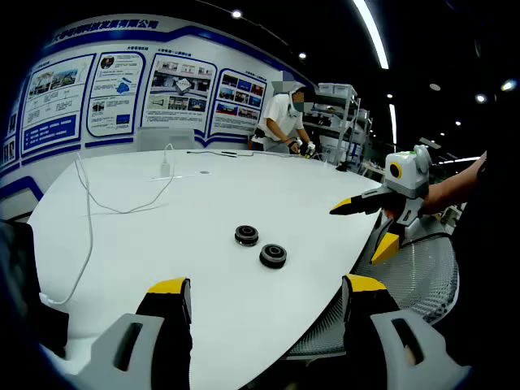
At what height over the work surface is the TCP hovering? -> About 9.9 centimeters
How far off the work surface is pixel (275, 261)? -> About 1.6 centimeters
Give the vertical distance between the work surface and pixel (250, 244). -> About 0.0 centimeters
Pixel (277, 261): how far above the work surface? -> About 1.6 centimeters
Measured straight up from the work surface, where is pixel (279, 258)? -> About 1.8 centimeters
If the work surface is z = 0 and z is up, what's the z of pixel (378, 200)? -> About 13.3 centimeters
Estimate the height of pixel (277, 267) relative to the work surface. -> About 0.0 centimeters
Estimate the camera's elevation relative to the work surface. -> About 19.6 centimeters
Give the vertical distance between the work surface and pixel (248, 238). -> About 1.7 centimeters
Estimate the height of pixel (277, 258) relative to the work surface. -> About 1.8 centimeters
